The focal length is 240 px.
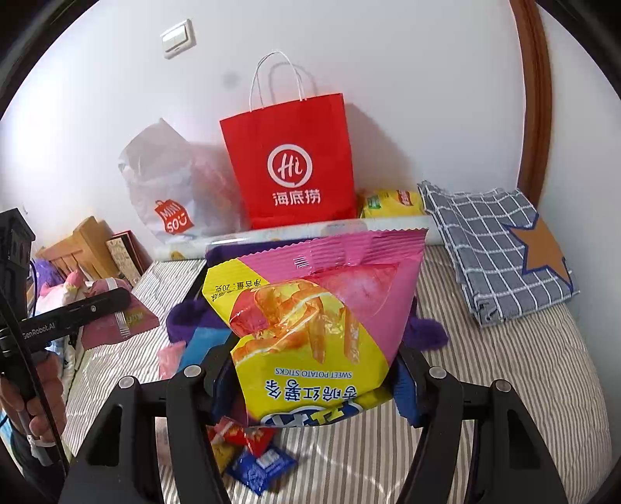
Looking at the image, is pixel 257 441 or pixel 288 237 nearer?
pixel 257 441

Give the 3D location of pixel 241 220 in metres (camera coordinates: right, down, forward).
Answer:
(-0.169, -0.099, 0.524)

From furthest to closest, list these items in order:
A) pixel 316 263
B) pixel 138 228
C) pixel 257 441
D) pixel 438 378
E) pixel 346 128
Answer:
pixel 138 228 → pixel 346 128 → pixel 257 441 → pixel 316 263 → pixel 438 378

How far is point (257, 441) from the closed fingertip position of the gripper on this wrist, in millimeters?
155

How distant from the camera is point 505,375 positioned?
0.197 m

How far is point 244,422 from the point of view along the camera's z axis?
7.4 cm

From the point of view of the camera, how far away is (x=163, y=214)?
0.460 meters

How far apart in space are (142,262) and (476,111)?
1205 mm

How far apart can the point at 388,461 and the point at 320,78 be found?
602 mm

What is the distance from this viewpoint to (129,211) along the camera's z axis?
642 millimetres

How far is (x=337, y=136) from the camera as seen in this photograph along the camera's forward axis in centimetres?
35.4

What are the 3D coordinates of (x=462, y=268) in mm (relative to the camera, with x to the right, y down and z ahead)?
(212, 6, 299)

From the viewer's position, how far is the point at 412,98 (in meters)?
0.375

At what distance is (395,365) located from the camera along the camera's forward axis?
0.276 ft

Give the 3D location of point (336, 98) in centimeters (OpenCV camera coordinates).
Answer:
(3.3, -25.9, 30.8)

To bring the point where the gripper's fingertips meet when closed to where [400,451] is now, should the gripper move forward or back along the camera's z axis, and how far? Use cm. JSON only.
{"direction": "forward", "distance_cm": 4.2}

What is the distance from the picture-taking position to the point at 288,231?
43.9 centimetres

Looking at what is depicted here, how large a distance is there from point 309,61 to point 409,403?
0.530m

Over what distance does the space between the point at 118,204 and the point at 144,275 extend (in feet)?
1.288

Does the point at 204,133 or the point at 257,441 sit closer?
the point at 257,441

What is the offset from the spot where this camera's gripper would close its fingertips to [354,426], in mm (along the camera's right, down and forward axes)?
(40, 131, 74)

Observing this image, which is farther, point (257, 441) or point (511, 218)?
point (511, 218)

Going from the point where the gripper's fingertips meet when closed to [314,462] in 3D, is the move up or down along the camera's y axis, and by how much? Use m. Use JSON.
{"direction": "down", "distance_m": 0.159}

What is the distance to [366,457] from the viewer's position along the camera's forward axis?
17.3 cm

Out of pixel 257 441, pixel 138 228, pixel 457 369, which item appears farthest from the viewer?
pixel 138 228

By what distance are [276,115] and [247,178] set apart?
14.0 cm

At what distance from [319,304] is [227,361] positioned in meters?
0.040
